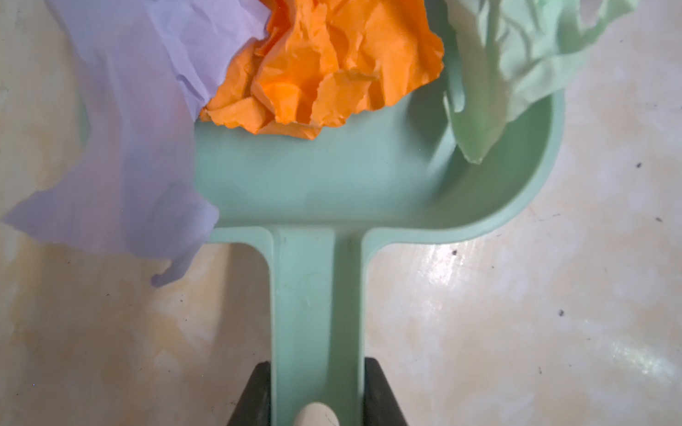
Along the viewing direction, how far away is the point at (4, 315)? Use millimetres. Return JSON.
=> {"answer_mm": 111}
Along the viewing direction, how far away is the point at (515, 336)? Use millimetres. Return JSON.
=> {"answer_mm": 131}
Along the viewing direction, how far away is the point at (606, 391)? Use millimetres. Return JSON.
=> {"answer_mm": 137}
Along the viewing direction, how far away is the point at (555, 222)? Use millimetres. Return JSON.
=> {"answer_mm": 127}
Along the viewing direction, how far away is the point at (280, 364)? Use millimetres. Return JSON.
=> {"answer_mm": 77}
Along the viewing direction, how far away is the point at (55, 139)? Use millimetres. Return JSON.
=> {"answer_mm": 106}
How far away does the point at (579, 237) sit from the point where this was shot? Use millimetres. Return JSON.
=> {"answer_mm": 128}
